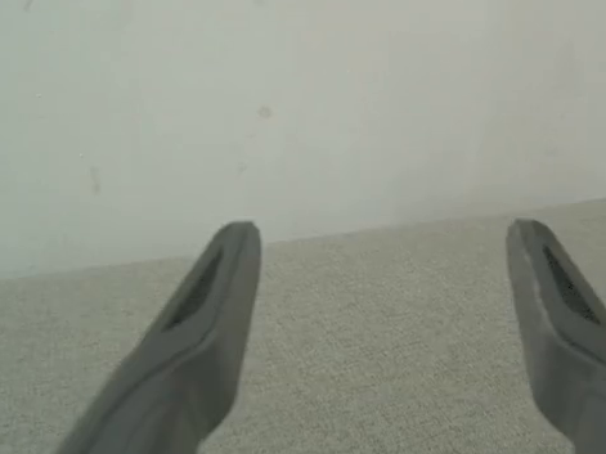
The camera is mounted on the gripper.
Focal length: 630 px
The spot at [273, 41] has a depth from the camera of 0.46 metres.
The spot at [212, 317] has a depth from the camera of 0.08 metres.
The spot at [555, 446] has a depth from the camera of 0.22 metres.
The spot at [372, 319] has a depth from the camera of 0.29 metres.
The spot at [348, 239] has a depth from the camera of 0.36 metres.
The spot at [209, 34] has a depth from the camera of 0.44 metres.
